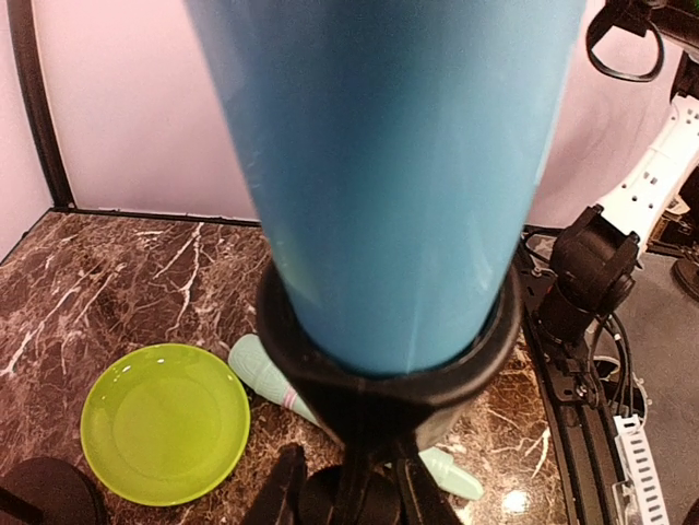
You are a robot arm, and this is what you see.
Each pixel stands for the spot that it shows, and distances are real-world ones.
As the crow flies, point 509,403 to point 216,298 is 32.0 cm.
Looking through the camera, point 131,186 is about 54.7 cm away.
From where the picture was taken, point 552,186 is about 50.8 cm away.
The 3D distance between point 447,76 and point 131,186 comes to 63.4 cm.
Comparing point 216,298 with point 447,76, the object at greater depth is point 216,298.
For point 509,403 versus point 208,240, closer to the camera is point 509,403.
